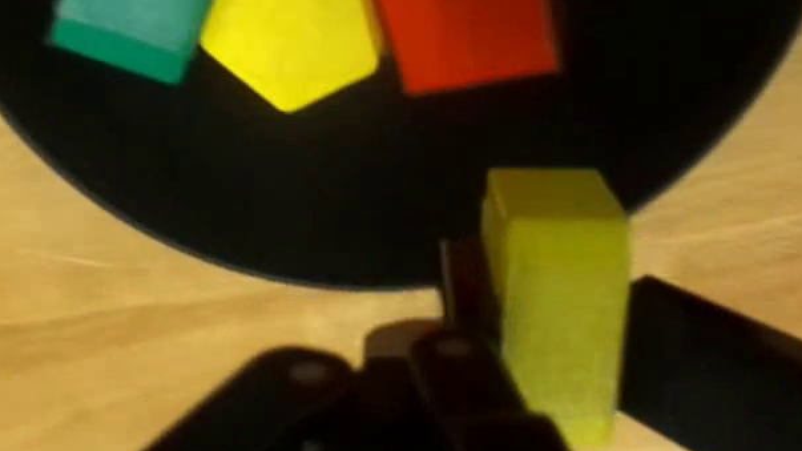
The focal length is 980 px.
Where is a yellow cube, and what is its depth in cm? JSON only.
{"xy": [564, 289], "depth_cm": 14.2}
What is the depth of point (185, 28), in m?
0.191
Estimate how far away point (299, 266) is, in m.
0.232
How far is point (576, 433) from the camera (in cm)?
14.7
